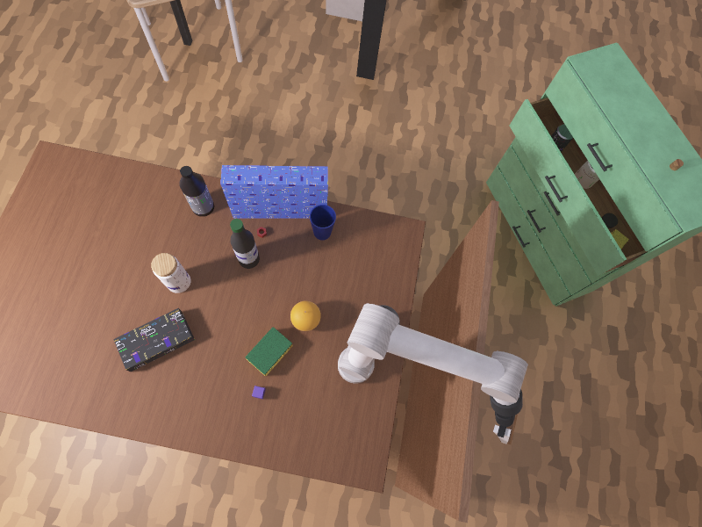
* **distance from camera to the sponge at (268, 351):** 1.25 m
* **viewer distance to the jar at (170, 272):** 1.19 m
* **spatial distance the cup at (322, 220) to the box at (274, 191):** 0.19 m
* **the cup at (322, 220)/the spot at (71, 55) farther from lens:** The spot at (71, 55)
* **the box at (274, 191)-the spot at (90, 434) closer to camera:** The box at (274, 191)
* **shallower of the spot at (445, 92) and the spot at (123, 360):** The spot at (123, 360)
